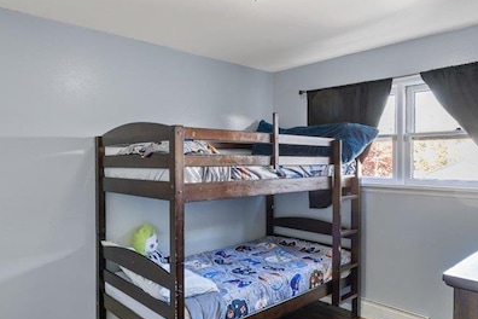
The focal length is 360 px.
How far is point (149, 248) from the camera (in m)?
2.85
